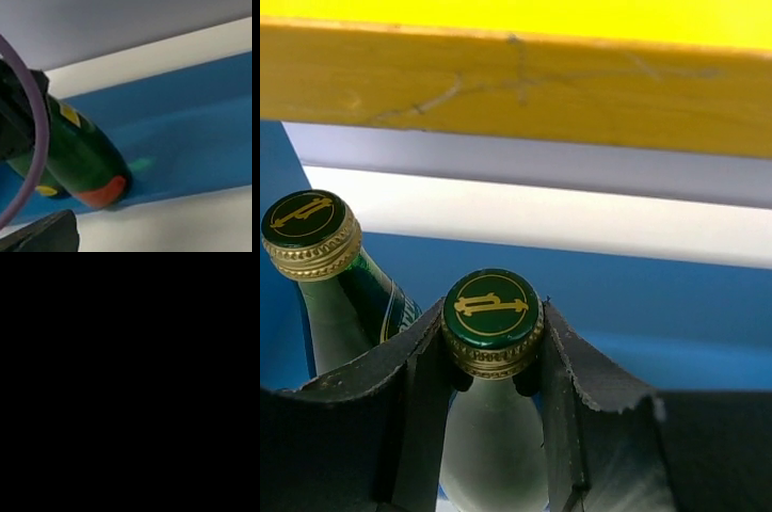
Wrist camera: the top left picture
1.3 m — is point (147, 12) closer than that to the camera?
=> yep
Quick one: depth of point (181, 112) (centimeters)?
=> 61.5 cm
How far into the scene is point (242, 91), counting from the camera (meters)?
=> 0.586 m
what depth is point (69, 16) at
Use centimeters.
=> 77.3 cm
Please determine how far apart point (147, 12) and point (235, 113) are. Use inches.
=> 9.4 in
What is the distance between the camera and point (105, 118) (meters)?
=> 0.680 m
